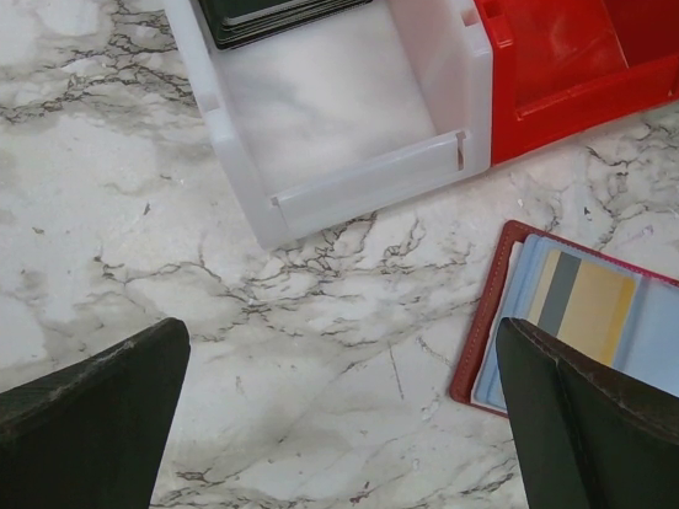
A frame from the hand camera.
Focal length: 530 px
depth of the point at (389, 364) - 28.5 centimeters
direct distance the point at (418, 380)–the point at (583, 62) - 20.3 centimeters
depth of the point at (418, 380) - 28.5 centimeters
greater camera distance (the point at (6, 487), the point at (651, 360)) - the point at (651, 360)
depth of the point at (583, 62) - 29.7 centimeters
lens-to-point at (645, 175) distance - 29.7 centimeters
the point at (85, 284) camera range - 28.2 centimeters
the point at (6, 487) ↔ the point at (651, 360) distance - 30.4 centimeters
